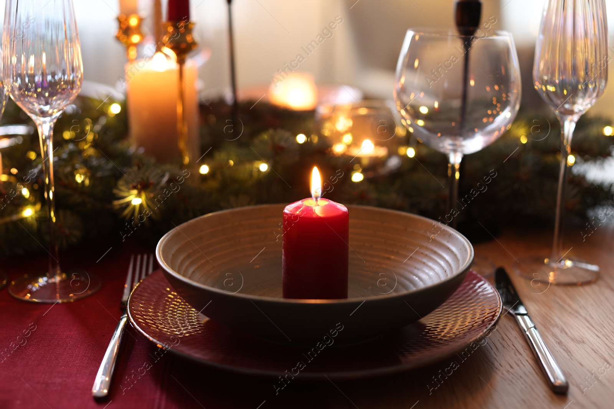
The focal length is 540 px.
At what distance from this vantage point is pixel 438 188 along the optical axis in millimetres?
770

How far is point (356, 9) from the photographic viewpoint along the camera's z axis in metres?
2.92

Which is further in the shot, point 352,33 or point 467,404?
point 352,33

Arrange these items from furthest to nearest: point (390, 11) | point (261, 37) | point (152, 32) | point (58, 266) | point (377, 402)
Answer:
point (261, 37) > point (390, 11) > point (152, 32) > point (58, 266) > point (377, 402)

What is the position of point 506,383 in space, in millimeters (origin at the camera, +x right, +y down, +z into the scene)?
(155, 139, 422)

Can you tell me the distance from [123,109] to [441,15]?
1.60 meters

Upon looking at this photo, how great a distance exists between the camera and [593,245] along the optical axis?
737mm

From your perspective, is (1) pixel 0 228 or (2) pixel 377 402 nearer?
(2) pixel 377 402

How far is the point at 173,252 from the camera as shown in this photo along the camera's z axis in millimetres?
471

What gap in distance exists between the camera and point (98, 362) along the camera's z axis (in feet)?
1.47

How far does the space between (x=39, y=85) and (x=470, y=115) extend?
1.56 feet

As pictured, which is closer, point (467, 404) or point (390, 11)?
point (467, 404)

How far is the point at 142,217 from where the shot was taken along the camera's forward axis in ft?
2.23

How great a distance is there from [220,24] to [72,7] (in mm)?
2848

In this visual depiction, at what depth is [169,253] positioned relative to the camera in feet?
1.52

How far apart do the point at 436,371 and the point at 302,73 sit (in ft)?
9.50

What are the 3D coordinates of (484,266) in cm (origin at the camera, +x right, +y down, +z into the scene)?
(22, 8, 66)

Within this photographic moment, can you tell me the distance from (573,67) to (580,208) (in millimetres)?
252

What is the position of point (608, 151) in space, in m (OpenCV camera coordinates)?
(0.46, -0.08, 0.82)

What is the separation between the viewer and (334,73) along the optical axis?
3.39 metres

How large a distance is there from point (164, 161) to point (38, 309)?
1.23 ft

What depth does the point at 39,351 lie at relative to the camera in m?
0.47

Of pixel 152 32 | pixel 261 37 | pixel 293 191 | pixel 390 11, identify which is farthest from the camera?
pixel 261 37
